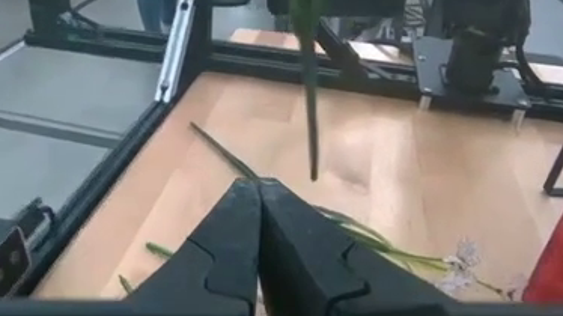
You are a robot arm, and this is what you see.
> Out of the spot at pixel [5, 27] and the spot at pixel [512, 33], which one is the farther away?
spot at pixel [5, 27]
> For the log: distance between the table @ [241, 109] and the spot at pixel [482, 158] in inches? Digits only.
10.6
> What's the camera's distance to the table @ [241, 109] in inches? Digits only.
23.5
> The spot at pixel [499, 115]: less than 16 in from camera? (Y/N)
N
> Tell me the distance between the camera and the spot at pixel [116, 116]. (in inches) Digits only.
81.3
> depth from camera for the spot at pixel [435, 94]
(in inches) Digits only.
24.7
